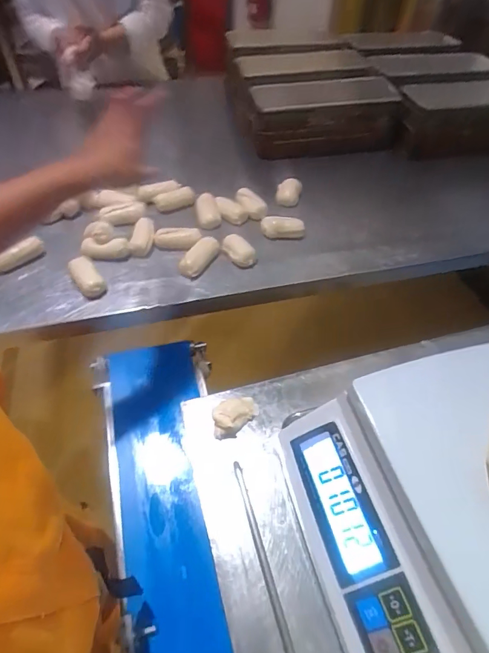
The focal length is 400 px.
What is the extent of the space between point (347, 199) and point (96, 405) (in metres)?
0.81

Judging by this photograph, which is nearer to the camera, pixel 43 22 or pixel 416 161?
pixel 416 161

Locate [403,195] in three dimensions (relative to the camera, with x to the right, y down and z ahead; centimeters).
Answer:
(43.1, -35.4, 108.7)

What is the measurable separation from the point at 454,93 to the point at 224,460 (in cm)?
99.4

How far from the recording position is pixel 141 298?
74.2 centimetres

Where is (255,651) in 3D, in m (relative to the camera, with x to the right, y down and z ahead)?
(0.010, 0.286, 0.354)

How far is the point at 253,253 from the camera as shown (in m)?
0.77

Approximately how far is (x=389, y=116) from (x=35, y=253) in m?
0.85

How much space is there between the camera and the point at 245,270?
0.77m

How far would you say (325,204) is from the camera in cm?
110.0

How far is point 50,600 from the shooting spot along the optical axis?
0.759 feet

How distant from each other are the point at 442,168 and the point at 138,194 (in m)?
0.78

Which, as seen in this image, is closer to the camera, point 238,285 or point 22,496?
point 22,496

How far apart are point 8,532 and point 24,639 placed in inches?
2.11

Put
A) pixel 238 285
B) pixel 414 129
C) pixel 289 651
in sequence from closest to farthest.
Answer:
pixel 289 651
pixel 238 285
pixel 414 129

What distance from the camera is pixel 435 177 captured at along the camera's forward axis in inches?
41.66

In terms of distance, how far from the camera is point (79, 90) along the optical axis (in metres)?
1.08

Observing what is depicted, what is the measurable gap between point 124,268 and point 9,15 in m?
1.67

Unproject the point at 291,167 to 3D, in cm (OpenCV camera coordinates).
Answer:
(12.3, -41.5, 105.2)

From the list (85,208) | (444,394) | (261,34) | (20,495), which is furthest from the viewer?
(261,34)

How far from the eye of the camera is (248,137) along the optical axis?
105.6cm

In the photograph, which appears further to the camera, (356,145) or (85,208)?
(356,145)

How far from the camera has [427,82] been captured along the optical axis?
0.97 meters
